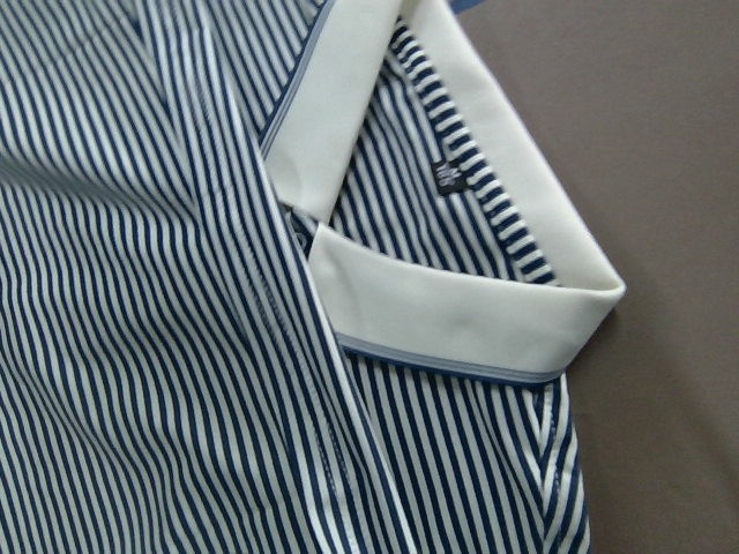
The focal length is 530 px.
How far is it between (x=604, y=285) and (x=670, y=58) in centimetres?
9.7

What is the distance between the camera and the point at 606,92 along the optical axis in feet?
0.714

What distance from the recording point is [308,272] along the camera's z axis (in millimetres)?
233

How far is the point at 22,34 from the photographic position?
0.968ft

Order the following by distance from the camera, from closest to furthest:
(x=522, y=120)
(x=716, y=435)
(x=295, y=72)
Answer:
1. (x=716, y=435)
2. (x=522, y=120)
3. (x=295, y=72)

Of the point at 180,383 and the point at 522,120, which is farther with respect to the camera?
the point at 180,383

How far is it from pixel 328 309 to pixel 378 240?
37mm

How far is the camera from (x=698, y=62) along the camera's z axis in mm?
210

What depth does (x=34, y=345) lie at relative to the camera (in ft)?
0.863

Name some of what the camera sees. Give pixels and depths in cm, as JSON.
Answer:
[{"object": "collar", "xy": [462, 300], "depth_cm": 21.6}]

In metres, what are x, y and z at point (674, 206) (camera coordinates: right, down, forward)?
(0.118, -0.027, 0.207)

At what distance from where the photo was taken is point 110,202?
0.267 m

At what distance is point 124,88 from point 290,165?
4.15 inches

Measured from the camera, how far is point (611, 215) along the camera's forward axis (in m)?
0.213

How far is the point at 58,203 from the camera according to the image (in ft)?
0.899

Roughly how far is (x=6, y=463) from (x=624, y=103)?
0.331 m

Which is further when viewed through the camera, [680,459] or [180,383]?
[180,383]

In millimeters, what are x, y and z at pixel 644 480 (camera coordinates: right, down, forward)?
(103, 77, 200)
